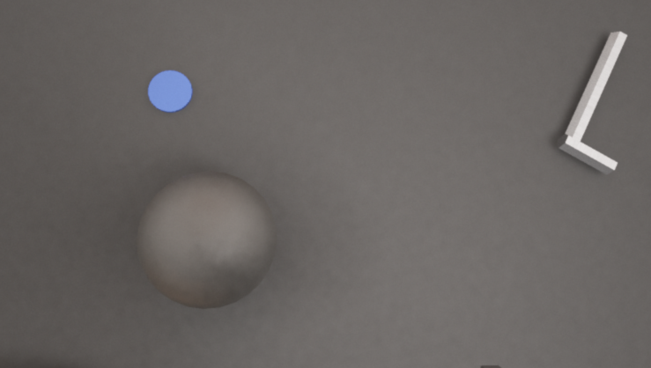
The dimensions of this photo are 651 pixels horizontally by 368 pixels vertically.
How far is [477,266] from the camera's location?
0.700ft

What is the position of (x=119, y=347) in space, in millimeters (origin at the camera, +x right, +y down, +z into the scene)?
(-96, 76, 188)

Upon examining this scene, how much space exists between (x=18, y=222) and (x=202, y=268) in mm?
112

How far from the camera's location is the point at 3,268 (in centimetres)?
18.5

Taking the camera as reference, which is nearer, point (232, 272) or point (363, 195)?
point (232, 272)

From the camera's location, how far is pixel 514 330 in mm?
212

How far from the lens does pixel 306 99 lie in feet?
0.70

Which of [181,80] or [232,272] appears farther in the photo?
[181,80]

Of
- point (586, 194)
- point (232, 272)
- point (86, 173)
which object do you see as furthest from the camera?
point (586, 194)

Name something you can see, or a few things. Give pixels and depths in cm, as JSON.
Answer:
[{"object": "hex key", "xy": [588, 106], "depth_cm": 22.3}, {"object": "coin", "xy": [170, 92], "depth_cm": 20.2}]

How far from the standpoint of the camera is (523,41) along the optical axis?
23.2 cm

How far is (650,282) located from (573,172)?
0.228 feet

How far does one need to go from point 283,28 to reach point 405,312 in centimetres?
16.0

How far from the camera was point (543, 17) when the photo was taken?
23.5cm

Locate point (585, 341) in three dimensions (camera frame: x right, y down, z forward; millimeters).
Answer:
(132, 80, 216)

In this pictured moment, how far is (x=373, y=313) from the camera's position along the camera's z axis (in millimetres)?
204

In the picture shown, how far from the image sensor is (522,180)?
0.22m

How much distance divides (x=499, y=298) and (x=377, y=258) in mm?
66
